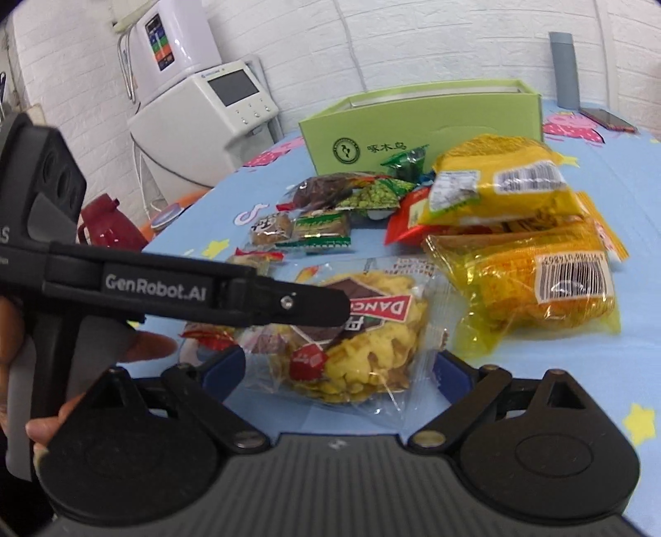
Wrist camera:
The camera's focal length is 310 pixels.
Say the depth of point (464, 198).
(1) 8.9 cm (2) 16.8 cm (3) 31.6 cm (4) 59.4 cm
2
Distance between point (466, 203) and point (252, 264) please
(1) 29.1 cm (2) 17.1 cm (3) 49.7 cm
2
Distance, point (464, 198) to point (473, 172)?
2.3 cm
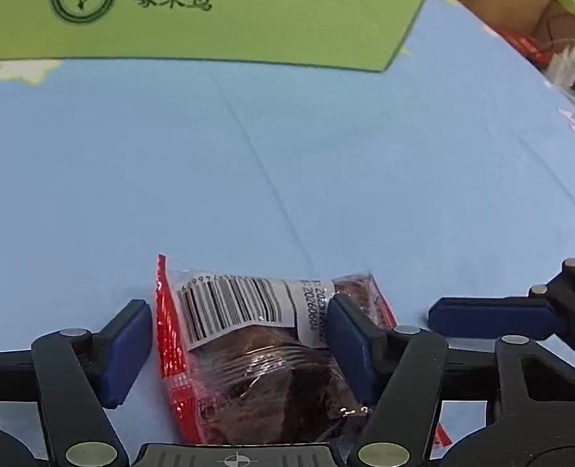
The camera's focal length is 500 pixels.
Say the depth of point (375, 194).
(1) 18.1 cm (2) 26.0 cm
2
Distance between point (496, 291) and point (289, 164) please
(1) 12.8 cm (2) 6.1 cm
1
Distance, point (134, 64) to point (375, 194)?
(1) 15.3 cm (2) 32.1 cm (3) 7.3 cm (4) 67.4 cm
1
